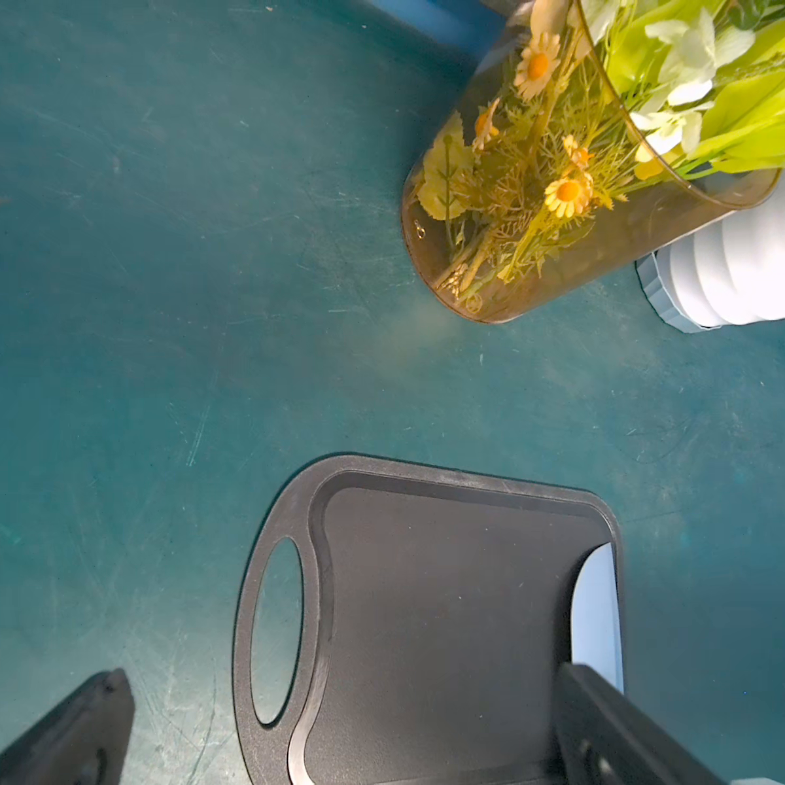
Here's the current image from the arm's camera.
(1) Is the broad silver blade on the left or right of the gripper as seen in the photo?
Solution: Hmm, right.
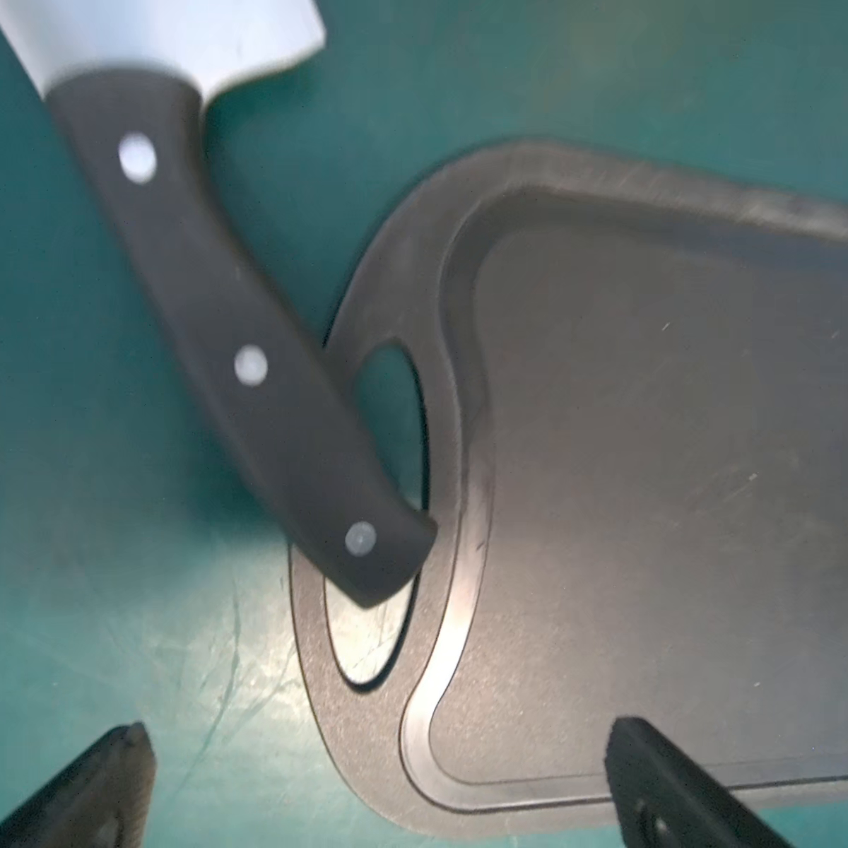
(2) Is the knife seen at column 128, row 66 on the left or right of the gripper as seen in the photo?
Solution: Hmm, left.
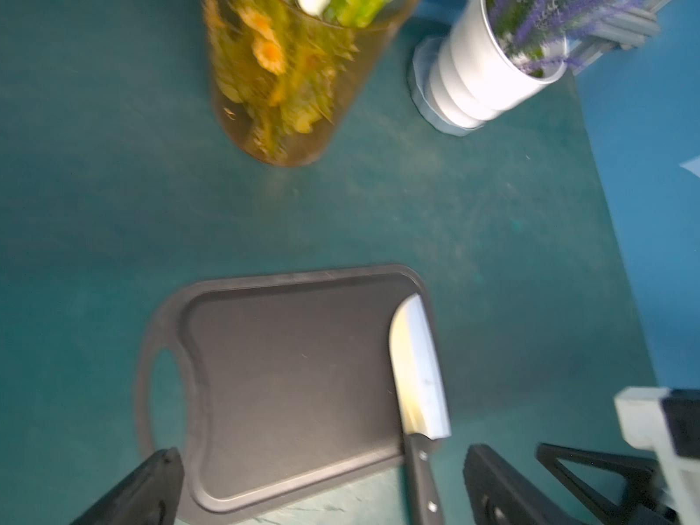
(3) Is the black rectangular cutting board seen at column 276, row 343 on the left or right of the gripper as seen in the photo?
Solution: Hmm, left.
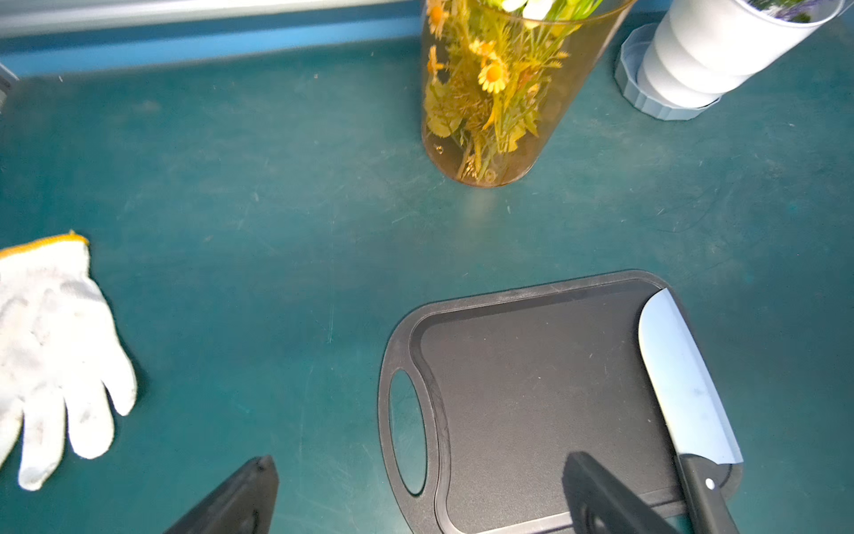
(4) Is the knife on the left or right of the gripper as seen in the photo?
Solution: Hmm, right.
